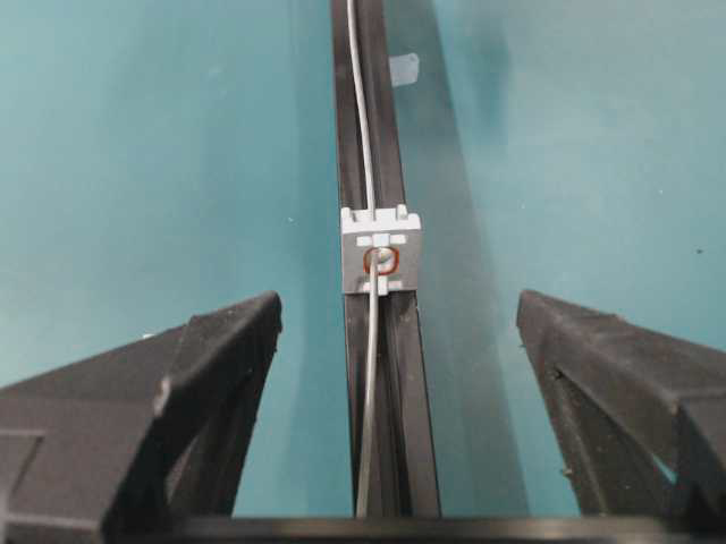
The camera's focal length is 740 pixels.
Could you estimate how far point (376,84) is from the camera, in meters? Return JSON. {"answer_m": 0.249}
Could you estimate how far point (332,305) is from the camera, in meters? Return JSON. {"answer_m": 0.239}
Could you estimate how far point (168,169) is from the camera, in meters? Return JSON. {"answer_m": 0.275}
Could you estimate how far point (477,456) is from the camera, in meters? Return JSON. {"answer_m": 0.209}
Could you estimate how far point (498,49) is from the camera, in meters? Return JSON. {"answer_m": 0.313}
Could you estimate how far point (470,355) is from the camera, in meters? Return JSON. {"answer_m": 0.228}
